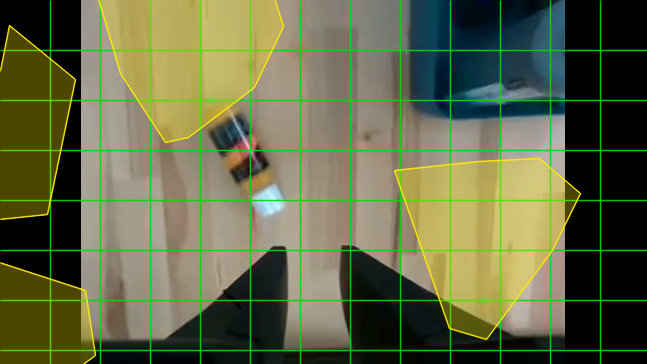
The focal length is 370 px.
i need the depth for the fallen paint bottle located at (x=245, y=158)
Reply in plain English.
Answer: Measured from the camera, the fallen paint bottle located at (x=245, y=158) is 11.9 inches away.
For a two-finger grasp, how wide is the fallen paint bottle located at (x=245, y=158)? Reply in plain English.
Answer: Edge to edge, the fallen paint bottle located at (x=245, y=158) spans 1.3 inches.
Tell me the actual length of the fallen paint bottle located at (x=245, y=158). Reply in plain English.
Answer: Measured end to end, the fallen paint bottle located at (x=245, y=158) is approximately 3.9 inches.
